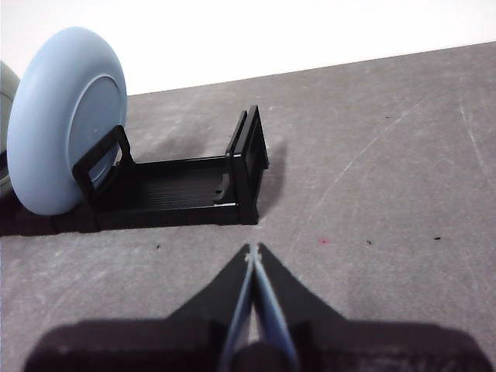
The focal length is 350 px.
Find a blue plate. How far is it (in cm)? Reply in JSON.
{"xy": [70, 101], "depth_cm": 30.6}
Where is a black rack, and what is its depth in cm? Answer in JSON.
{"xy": [109, 205], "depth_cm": 39.7}
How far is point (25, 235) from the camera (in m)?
0.395
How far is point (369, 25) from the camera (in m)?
0.693
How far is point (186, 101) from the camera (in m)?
0.702
